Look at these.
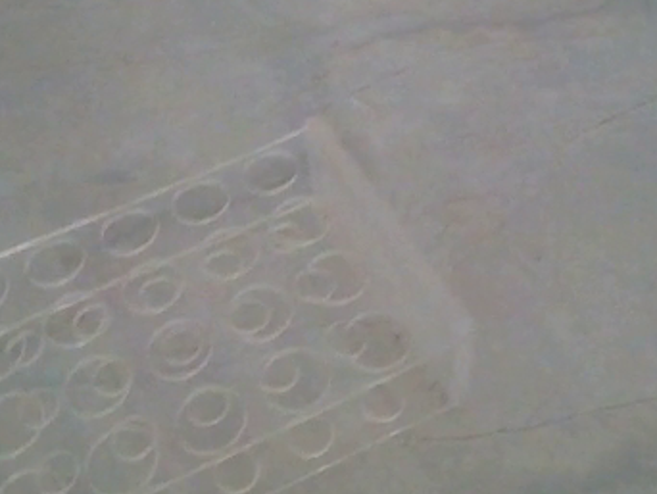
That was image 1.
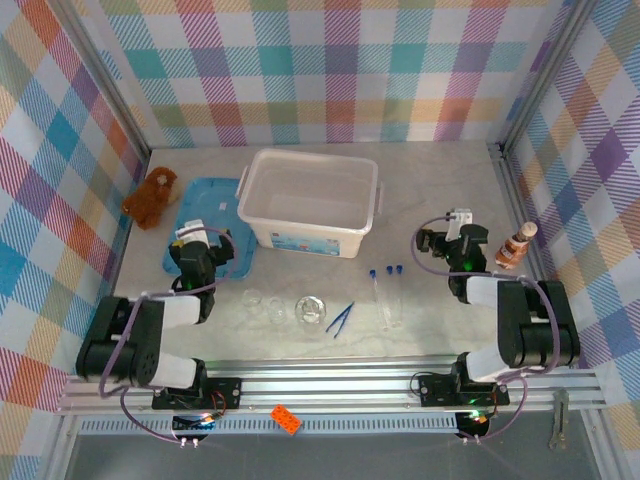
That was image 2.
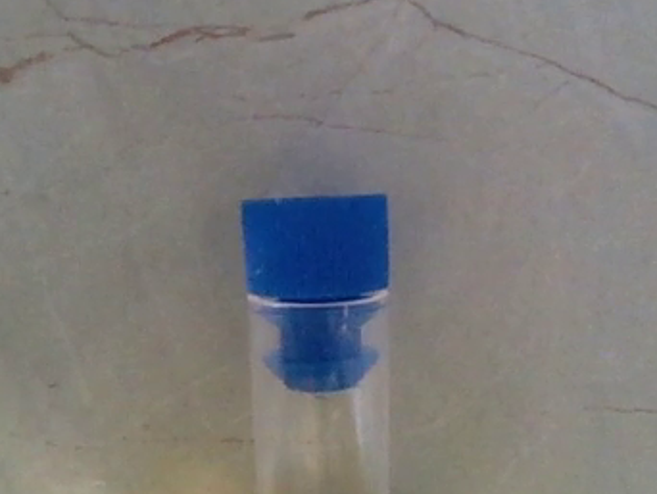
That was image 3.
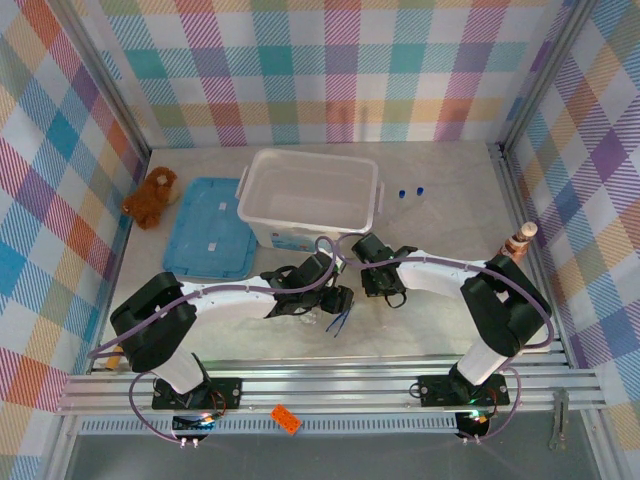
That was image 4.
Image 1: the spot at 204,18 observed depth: 29 centimetres.
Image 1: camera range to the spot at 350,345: 20 centimetres.
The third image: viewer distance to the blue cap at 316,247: 7 centimetres.
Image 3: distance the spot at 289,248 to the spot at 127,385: 3 centimetres.
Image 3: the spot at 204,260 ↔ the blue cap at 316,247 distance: 2 centimetres.
